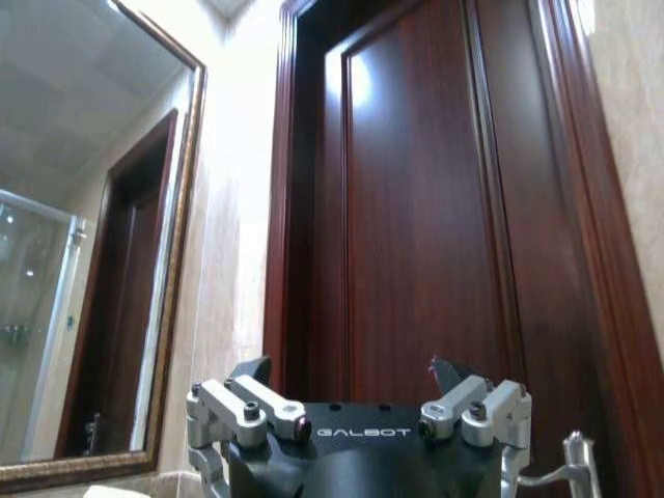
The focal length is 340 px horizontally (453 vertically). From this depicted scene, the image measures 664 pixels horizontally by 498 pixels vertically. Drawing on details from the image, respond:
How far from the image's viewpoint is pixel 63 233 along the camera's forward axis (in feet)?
7.691

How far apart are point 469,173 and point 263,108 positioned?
0.771 metres

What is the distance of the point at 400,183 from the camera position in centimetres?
92.9

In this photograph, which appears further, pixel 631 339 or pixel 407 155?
pixel 407 155

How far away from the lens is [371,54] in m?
1.101

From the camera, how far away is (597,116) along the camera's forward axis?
0.579 m

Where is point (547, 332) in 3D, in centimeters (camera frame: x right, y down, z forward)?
(41.1, 11.6, 64.5)

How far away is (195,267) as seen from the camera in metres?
1.261

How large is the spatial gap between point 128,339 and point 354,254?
1371mm

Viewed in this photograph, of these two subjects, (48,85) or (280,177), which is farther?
(48,85)

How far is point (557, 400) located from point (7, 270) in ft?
9.600

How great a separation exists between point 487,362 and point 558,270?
19.6cm

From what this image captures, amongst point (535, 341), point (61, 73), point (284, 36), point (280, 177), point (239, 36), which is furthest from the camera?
point (61, 73)

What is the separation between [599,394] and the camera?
0.576 metres

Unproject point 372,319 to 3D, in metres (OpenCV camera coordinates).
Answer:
(0.100, 0.131, 0.889)

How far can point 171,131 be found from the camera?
1659 mm

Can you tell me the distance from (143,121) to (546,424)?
2125mm

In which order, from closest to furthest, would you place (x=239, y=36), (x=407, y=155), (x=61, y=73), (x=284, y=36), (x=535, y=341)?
(x=535, y=341)
(x=407, y=155)
(x=284, y=36)
(x=239, y=36)
(x=61, y=73)

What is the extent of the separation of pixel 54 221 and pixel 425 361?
8.783 ft

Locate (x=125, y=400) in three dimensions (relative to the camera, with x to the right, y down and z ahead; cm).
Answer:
(-100.2, 53.1, 158.6)

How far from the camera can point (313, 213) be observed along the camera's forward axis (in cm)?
110.1

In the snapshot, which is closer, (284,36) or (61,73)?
(284,36)

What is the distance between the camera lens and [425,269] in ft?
2.721
